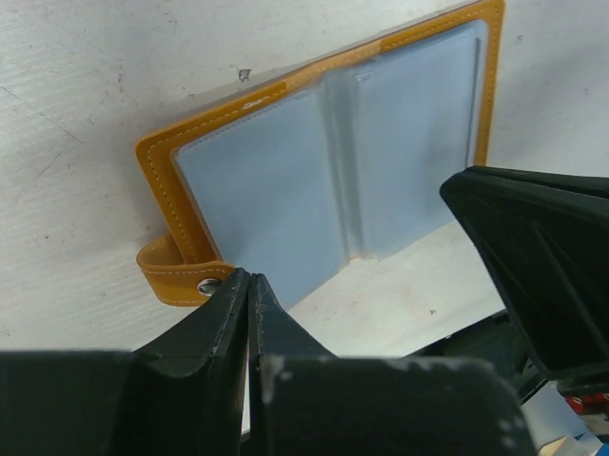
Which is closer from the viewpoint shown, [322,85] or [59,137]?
[59,137]

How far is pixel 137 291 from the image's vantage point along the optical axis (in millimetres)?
173

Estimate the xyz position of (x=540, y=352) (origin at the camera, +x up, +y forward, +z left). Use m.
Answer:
(-0.046, 0.159, -0.087)

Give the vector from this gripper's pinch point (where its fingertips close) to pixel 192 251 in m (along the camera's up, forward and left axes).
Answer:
(0.010, 0.009, 0.023)

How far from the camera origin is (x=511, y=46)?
197mm

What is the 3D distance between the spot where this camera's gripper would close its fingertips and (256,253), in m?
0.025

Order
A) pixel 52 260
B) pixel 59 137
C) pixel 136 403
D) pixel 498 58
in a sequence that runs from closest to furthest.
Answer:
1. pixel 136 403
2. pixel 59 137
3. pixel 52 260
4. pixel 498 58

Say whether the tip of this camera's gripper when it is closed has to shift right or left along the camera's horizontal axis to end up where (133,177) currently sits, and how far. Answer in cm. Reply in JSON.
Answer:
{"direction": "left", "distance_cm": 4.3}

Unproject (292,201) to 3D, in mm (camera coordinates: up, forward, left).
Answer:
(11, 170, 5)

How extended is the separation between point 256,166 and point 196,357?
0.095 metres

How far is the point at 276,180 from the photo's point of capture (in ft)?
0.532

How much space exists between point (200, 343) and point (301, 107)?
0.339 ft

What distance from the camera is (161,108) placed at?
139 millimetres

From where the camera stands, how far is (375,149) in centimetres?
17.5

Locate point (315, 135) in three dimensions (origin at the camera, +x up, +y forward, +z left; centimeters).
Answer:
(3.6, 16.4, -0.4)

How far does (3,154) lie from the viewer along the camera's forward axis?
0.122 meters

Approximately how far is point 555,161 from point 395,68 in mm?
153

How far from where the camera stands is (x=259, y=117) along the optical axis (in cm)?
14.8

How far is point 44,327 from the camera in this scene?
16.1 cm

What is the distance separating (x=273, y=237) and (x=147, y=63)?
8.2 centimetres

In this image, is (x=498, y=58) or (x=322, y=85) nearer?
(x=322, y=85)

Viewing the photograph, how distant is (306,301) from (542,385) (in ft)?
1.155

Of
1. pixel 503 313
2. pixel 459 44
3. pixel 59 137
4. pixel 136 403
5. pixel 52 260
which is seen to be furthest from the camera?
pixel 503 313

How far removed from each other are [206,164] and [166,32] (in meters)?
0.044

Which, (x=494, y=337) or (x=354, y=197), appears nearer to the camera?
(x=354, y=197)

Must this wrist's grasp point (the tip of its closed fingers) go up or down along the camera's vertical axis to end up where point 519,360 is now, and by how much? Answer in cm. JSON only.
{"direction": "down", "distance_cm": 10.4}

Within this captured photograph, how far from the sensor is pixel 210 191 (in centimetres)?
14.8
